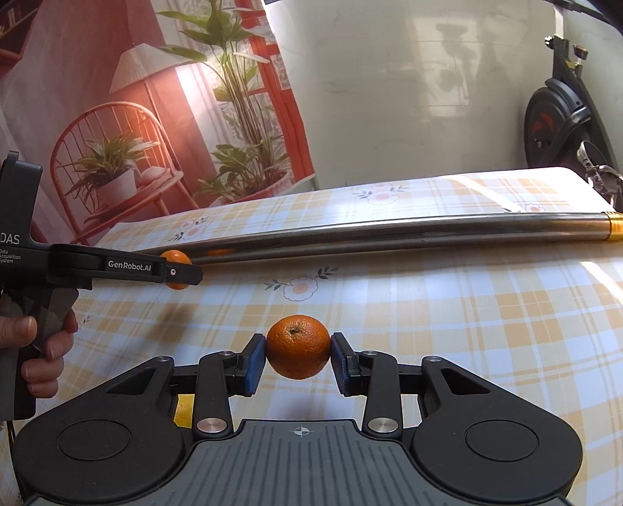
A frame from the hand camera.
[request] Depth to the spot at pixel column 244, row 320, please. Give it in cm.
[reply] 24.7 cm
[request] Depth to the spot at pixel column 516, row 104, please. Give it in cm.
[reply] 86.5 cm
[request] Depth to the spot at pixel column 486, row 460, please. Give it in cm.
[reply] 4.0 cm
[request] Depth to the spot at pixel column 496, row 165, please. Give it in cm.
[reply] 110.2 cm
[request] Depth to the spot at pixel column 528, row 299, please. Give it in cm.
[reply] 17.2 cm
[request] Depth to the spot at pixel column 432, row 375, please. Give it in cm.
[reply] 7.7 cm
